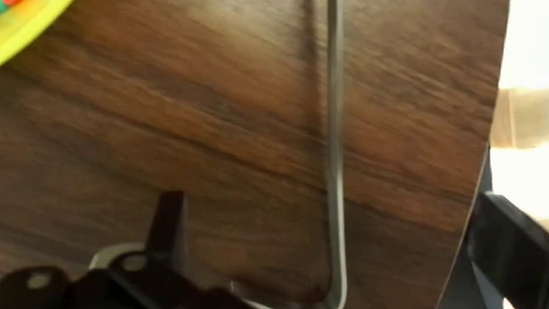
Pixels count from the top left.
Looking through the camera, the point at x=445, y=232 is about 8.7 in away.
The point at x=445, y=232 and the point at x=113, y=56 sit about 5.8 in from each other.
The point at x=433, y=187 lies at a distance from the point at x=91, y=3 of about 5.8 in.
